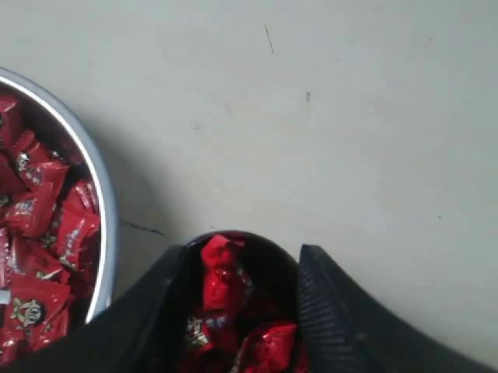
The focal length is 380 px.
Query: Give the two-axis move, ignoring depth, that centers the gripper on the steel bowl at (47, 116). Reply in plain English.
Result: The move is 108 millimetres to the left and 25 millimetres up.
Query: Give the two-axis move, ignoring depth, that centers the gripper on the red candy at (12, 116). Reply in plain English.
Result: 130 millimetres to the left and 24 millimetres up in the gripper's own frame.
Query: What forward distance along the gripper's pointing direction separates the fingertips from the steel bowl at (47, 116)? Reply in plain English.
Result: Roughly 109 millimetres ahead of the tips.
